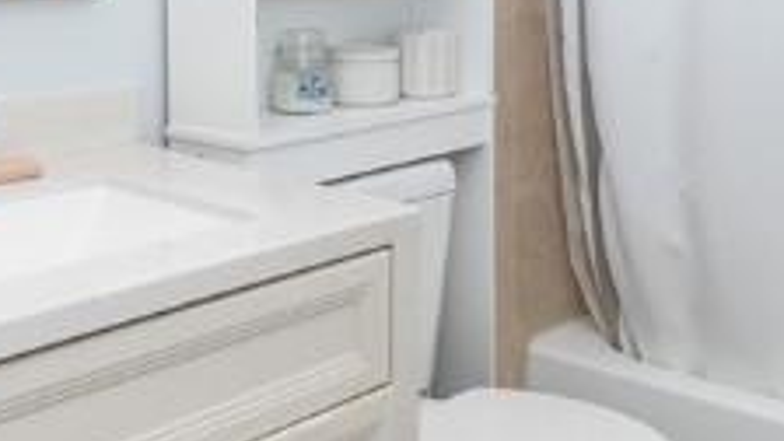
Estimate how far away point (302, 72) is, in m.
1.892
